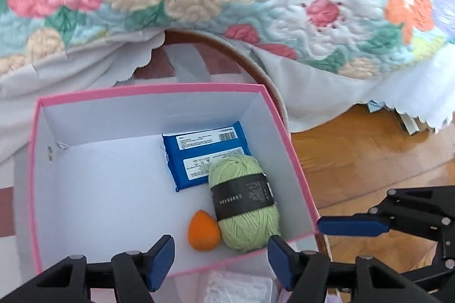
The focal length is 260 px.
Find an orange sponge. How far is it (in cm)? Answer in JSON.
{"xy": [203, 231], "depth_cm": 31.2}
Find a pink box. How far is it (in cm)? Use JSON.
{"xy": [160, 88], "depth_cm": 28.3}
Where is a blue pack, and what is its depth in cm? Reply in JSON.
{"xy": [194, 154], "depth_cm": 36.3}
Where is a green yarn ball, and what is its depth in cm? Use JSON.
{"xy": [244, 202], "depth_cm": 30.0}
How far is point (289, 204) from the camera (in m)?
0.318
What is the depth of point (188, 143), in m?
0.366
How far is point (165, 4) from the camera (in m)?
0.231
